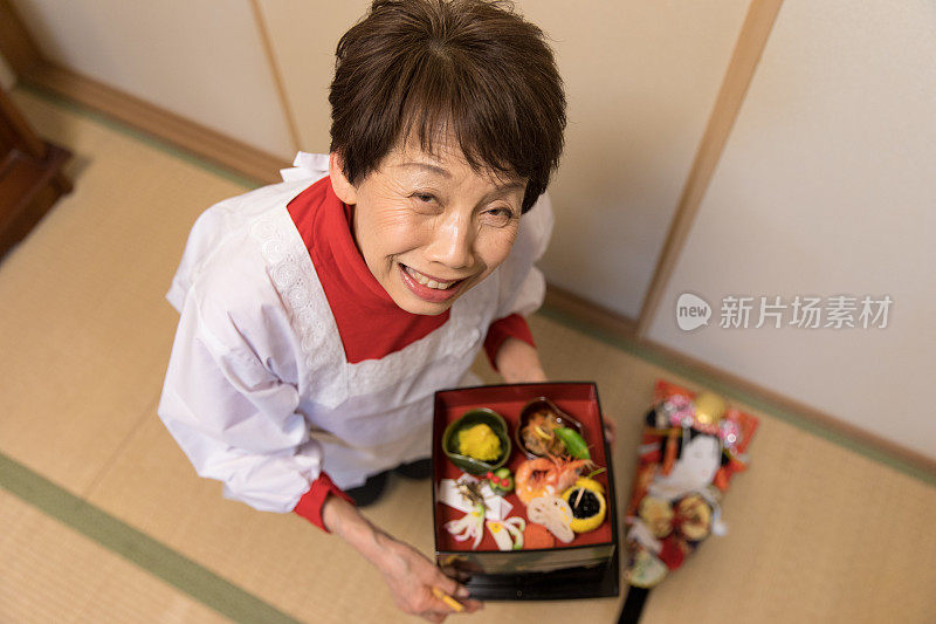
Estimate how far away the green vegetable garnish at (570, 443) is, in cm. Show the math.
Edges: (553, 430), (590, 459)
Actual size ≈ 6.6 cm
Size in the image = sqrt((590 - 553)^2 + (459 - 430)^2) = 47 px
Focal length ≈ 750 px
Depth = focal length * actual size / size in the image = 750 * 6.6 / 47 = 105.3 cm
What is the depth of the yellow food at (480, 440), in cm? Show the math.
Edges: (458, 442), (500, 442)
Actual size ≈ 5.8 cm
Size in the image = 500 - 458 = 42 px
Depth = focal length * actual size / size in the image = 750 * 5.8 / 42 = 103.6 cm
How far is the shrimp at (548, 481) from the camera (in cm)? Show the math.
Edges: (515, 484), (591, 463)
Actual size ≈ 10.8 cm
Size in the image = sqrt((591 - 515)^2 + (484 - 463)^2) = 79 px
Depth = focal length * actual size / size in the image = 750 * 10.8 / 79 = 102.5 cm
